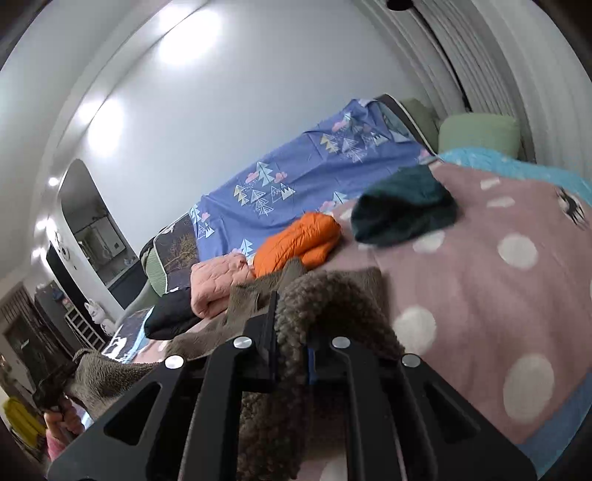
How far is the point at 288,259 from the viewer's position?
0.54m

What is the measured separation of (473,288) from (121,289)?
3.69m

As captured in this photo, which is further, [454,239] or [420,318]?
[454,239]

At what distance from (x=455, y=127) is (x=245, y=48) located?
1438 millimetres

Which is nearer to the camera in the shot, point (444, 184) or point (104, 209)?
point (444, 184)

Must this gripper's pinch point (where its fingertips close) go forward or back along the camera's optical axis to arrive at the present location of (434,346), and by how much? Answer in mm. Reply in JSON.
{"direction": "forward", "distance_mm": 78}

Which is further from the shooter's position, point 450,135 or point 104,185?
point 104,185

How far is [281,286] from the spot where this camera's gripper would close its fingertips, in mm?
319

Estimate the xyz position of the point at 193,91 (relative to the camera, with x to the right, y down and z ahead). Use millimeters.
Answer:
(-730, -1098, 1280)

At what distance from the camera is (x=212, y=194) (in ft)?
4.59

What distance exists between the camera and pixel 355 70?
3.832ft

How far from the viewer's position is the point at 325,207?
3.820ft

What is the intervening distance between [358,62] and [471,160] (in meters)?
1.09

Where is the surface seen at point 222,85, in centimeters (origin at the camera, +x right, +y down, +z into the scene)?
(-49.1, -108.4, 125.7)

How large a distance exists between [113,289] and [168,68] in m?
2.90

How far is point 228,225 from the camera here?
136.3 cm

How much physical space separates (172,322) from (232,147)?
3.872 feet

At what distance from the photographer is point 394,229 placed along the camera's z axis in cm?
43.4

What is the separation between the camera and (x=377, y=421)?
4.2 centimetres

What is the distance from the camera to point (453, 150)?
731mm

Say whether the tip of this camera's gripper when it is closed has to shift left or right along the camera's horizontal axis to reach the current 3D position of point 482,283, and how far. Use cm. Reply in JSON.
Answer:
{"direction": "right", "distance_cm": 25.7}

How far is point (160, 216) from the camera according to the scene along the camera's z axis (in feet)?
5.45

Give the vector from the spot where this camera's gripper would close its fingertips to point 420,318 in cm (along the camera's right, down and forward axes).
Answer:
(16.7, 6.5, 12.3)

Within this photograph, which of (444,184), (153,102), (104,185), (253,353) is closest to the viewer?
(253,353)

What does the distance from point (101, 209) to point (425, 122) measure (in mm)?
4710

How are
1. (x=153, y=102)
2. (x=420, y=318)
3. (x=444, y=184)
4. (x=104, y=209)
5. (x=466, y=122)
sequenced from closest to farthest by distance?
1. (x=420, y=318)
2. (x=444, y=184)
3. (x=466, y=122)
4. (x=153, y=102)
5. (x=104, y=209)

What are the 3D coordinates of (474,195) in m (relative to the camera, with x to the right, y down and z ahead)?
(0.457, -0.114, 0.427)
